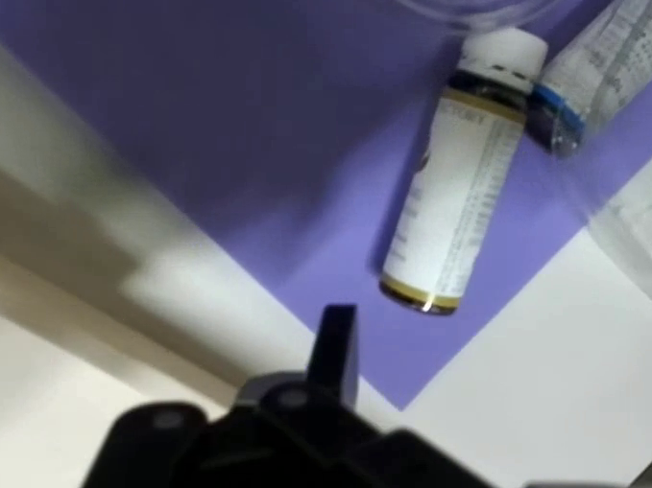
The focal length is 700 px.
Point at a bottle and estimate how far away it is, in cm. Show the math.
Pixel: (480, 108)
Edge pixels: (416, 309), (511, 28)
Span in the image = sqrt((511 - 416)**2 + (309 - 28)**2) = 297 px
Actual span ~ 8.0 cm
Depth = focal length * actual span / span in the image = 700 * 8.0 / 297 = 18.9 cm
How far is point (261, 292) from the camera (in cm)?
19.4
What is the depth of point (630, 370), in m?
0.277
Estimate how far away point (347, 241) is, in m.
0.199
